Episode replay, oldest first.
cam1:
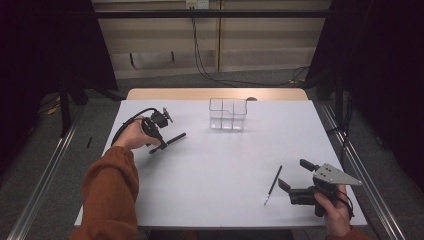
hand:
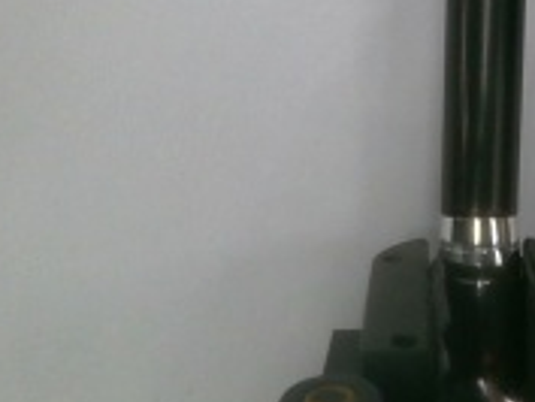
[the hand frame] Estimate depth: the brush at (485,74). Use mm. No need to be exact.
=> 81 millimetres
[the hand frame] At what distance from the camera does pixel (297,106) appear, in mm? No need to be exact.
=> 116 millimetres
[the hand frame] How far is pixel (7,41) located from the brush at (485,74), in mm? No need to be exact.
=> 81 millimetres
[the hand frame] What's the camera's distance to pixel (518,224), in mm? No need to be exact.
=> 85 millimetres
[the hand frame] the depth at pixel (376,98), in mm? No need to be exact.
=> 114 millimetres
